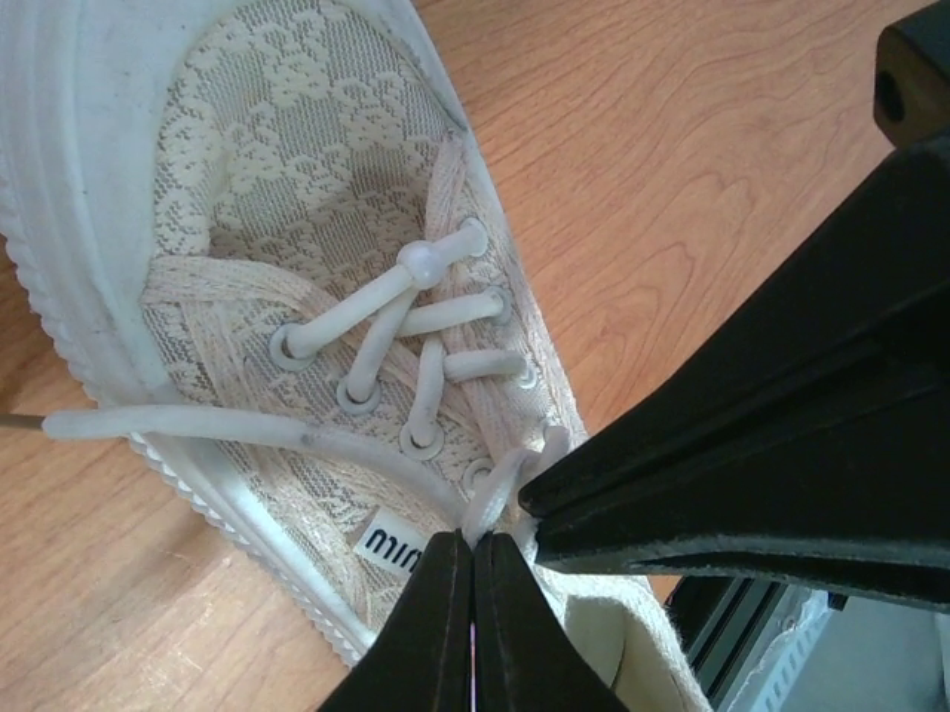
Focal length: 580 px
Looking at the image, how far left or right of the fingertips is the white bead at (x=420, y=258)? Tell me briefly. I'd say 1 cm to the left.
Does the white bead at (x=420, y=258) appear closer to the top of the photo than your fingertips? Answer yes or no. Yes.
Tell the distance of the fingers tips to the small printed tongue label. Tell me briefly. I'd put it at 3 cm.
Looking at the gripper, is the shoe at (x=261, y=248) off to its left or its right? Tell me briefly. Left, that's it.
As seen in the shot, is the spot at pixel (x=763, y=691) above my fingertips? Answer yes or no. No.
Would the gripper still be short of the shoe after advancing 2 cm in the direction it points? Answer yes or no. yes
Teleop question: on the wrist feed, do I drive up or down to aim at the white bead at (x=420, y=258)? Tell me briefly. Up, in the image.
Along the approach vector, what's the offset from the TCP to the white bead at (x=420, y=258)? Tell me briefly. Approx. 4 cm.
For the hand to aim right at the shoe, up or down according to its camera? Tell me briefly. Up.
